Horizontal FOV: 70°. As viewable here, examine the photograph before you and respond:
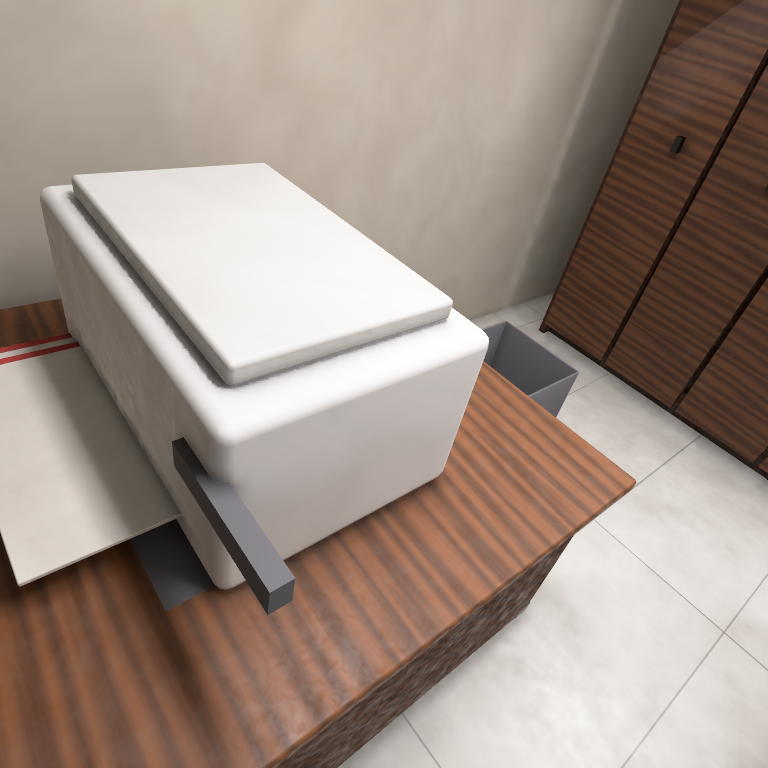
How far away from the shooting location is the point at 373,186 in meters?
2.352

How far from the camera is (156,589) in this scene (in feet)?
3.469

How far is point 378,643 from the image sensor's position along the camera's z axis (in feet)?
3.457

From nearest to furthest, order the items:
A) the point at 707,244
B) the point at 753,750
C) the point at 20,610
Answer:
the point at 20,610 < the point at 753,750 < the point at 707,244

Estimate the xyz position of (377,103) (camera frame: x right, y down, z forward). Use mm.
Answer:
(-25, -1083, 2119)

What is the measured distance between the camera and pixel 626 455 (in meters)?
2.765

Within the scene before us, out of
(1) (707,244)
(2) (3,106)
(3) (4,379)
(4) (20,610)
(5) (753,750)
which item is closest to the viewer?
(4) (20,610)

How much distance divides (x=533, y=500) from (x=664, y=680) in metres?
1.037

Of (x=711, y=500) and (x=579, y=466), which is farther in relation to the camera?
(x=711, y=500)

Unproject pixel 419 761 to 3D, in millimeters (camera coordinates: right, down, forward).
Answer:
(101, 1077, 1565)

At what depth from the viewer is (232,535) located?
792 mm

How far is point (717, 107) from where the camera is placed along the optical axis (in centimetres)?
239.2

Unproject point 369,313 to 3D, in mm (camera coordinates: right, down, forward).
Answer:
(-27, -131, 1017)

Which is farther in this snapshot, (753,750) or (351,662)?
(753,750)

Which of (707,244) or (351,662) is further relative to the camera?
(707,244)

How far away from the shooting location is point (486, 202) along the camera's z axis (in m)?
2.906

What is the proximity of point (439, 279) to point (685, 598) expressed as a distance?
1.895 m

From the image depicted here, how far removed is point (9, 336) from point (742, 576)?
282.0 centimetres

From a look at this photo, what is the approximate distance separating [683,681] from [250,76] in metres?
2.491

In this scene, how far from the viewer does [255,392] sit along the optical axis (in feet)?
2.853

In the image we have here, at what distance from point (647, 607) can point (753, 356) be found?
1.306 metres

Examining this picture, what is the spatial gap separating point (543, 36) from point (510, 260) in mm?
1229

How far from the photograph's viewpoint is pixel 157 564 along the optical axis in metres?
1.096
